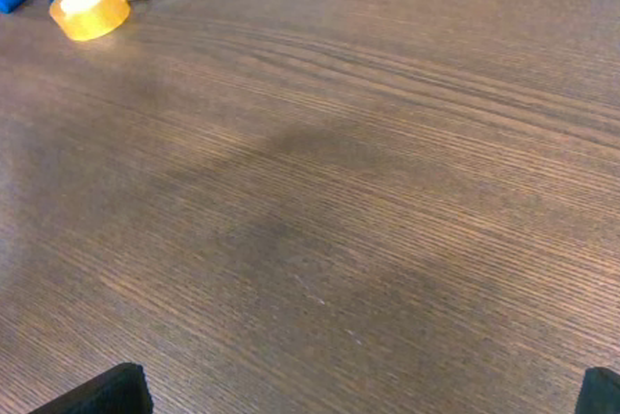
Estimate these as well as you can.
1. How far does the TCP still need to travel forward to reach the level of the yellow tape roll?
The yellow tape roll: 12.4 in.
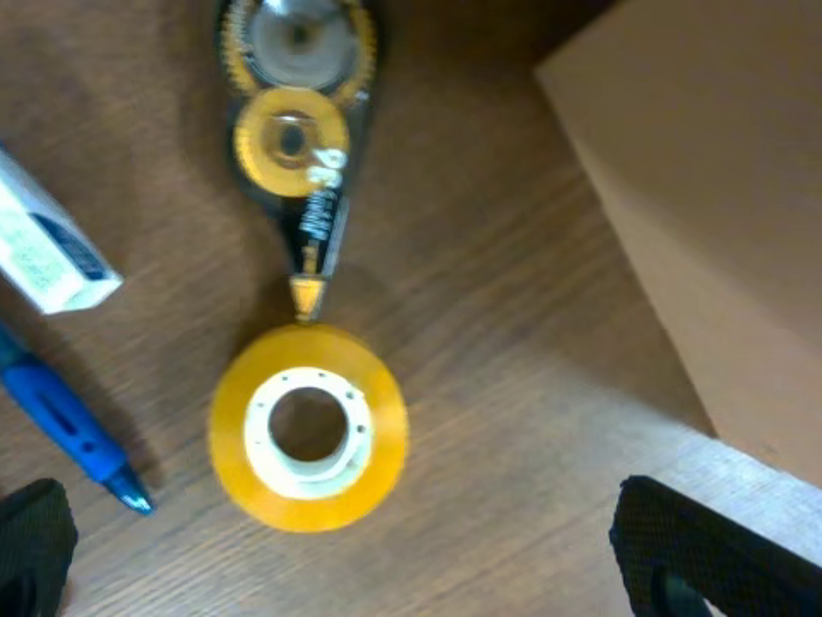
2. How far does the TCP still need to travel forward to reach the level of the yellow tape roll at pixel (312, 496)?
The yellow tape roll at pixel (312, 496): 1.7 in.
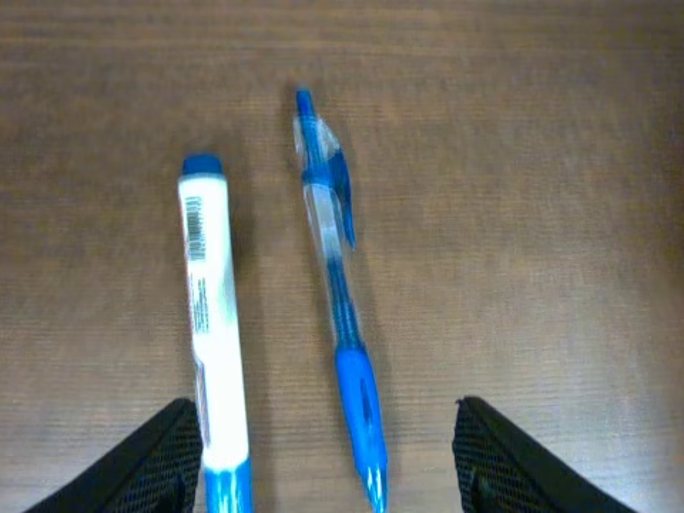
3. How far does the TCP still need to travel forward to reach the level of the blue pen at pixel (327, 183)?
The blue pen at pixel (327, 183): 3.1 in.
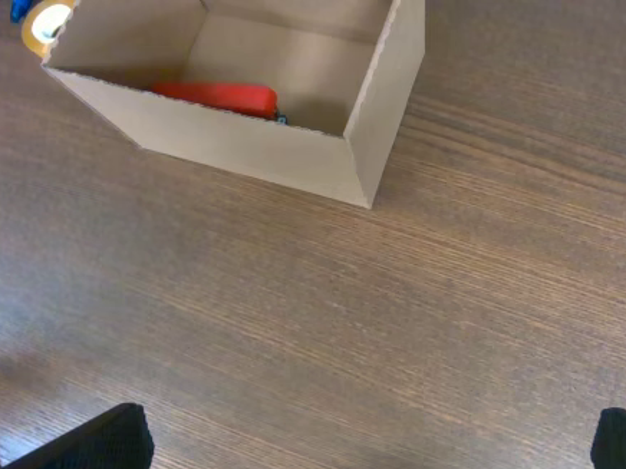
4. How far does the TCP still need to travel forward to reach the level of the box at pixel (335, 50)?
The box: 13.0 in.
